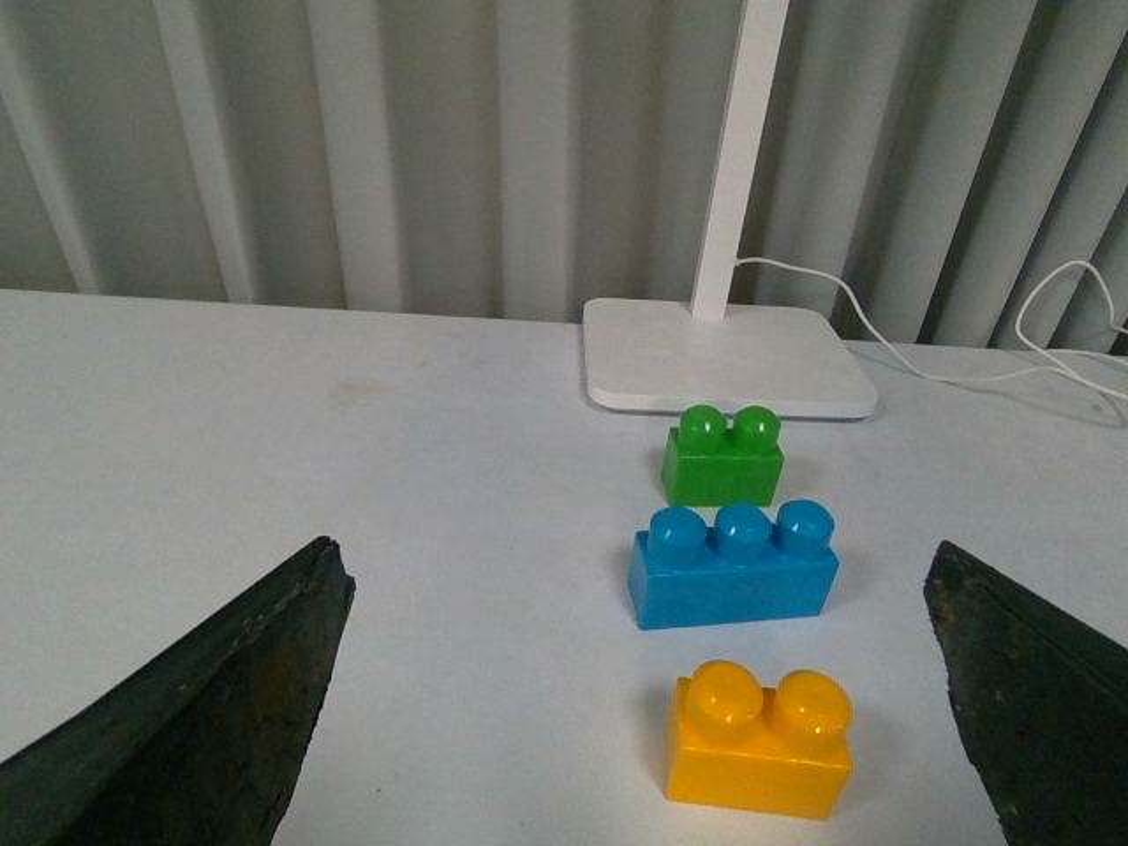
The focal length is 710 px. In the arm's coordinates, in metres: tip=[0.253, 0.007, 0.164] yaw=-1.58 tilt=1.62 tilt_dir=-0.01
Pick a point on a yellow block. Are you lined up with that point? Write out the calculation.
Yellow block: at (753, 748)
Going straight down, the gripper lands: below the picture
Offset right in the picture ~ 0.065 m
Offset up in the picture ~ 0.095 m
Picture right, in the arm's axes = (cos(yaw), sin(yaw)) = (cos(-1.58), sin(-1.58)) = (-0.009, -1.000)
Picture up, in the arm's axes = (-sin(yaw), cos(yaw)) = (1.000, -0.009)
Move = offset right * picture right + offset up * picture up = 0.065 * (-0.009, -1.000) + 0.095 * (1.000, -0.009) = (0.094, -0.066) m
New position = tip + move = (0.253, 0.007) + (0.094, -0.066) = (0.347, -0.059) m
Distance to move = sqrt(0.094**2 + (-0.066)**2) = 0.115 m
Lined up (within 0.02 m)? 0.115 >= 0.02, so no
